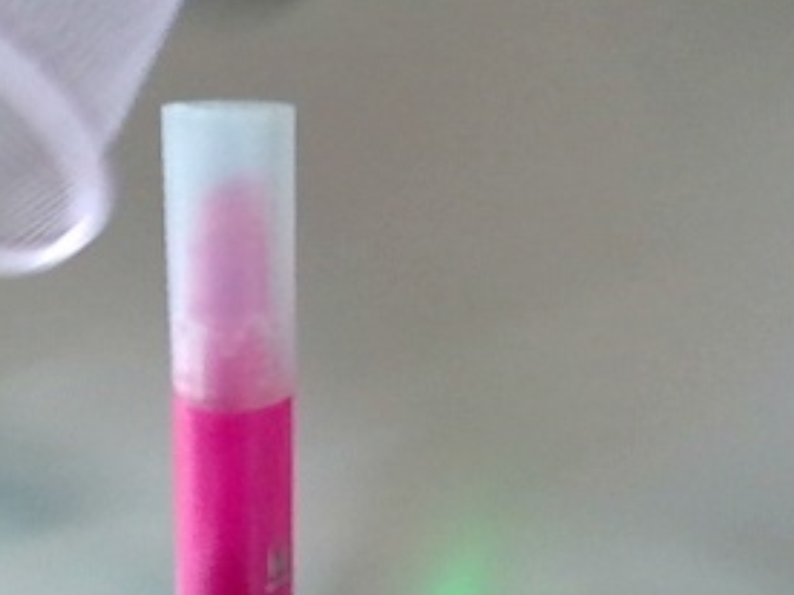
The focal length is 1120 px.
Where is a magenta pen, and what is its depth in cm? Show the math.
Position in the image: (225, 148)
Endpoints: (180, 569), (292, 567)
Apparent size = √((292 − 180)² + (569 − 567)²) = 112 px
Real size ≈ 1.4 cm
Distance from the camera = focal length × real size / apparent size = 1120 × 1.4 / 112 = 14.0 cm
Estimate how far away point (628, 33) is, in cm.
25.6
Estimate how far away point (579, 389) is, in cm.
39.4
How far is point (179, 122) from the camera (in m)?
0.13
